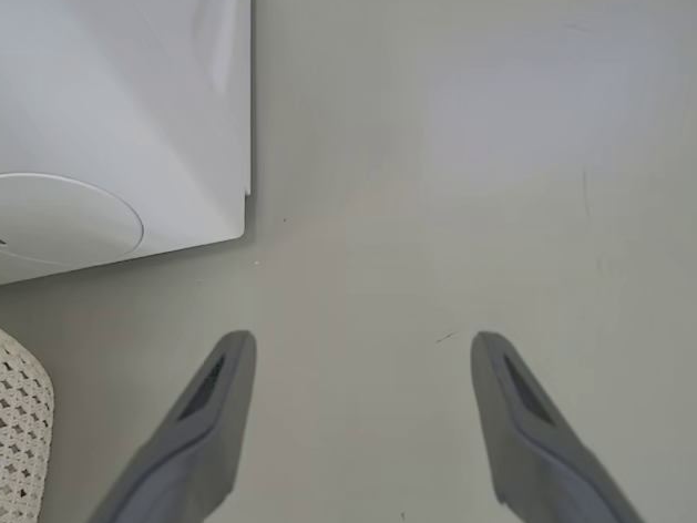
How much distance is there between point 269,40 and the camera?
48.9 centimetres

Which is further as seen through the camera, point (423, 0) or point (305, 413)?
point (423, 0)

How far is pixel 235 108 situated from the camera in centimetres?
40.5

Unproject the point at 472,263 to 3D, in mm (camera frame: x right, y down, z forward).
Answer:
(79, 2, 345)

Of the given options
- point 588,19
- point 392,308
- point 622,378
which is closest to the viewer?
point 622,378

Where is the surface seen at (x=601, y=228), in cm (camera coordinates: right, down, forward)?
(15.6, -2.0, 33.6)

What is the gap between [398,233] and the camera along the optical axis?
36.7 cm

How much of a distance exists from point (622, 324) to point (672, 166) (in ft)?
0.38

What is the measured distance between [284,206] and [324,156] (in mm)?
51

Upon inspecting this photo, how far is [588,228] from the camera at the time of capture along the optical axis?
13.30 inches

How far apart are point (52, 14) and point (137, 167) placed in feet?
0.33

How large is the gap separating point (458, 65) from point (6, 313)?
1.305ft

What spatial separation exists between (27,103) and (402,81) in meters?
0.27

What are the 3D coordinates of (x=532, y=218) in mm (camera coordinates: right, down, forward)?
(118, -27, 350)

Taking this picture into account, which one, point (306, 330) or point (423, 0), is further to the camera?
point (423, 0)

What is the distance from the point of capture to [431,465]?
29.6 centimetres

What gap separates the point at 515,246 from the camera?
34.3 cm

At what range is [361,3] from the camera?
486 mm

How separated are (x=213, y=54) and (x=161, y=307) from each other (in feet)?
0.60

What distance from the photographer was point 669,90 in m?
0.37

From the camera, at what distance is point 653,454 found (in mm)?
274

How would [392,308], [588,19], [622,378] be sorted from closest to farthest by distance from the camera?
1. [622,378]
2. [392,308]
3. [588,19]

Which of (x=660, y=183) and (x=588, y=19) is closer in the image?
(x=660, y=183)
